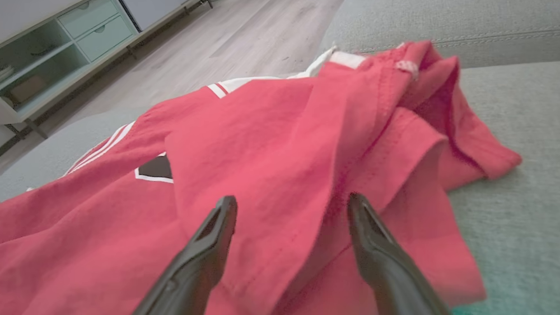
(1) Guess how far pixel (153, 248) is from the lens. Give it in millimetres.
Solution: 131 mm
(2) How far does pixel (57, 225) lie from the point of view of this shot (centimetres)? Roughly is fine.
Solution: 17 cm
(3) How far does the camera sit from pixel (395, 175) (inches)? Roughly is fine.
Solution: 4 in
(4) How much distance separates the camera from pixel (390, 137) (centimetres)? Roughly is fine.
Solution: 11 cm
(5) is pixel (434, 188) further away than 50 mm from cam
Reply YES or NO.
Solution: YES
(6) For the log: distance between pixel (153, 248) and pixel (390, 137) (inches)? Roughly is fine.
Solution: 5 in
